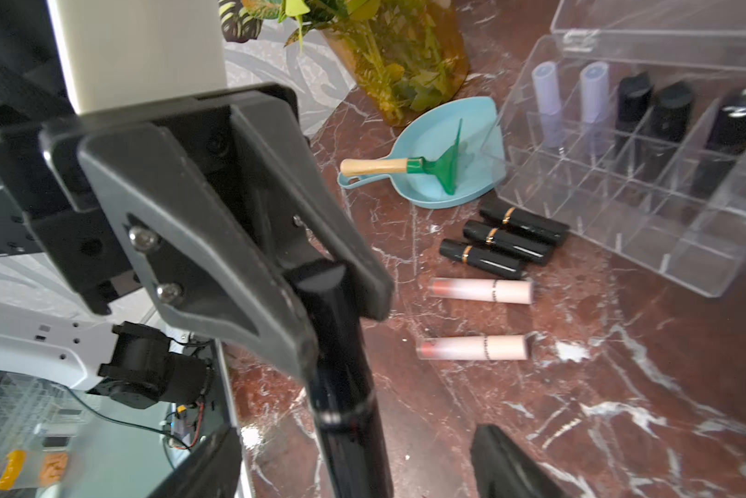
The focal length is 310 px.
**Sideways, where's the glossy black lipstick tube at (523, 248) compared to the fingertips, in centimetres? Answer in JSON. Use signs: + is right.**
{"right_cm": 14.7}

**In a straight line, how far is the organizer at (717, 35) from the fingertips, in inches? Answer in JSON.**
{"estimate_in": 11.3}

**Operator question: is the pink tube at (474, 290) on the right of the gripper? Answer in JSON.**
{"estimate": true}

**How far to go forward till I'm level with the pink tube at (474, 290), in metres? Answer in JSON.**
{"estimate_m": 0.183}

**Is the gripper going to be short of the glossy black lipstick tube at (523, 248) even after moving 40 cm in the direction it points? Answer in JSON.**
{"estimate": false}

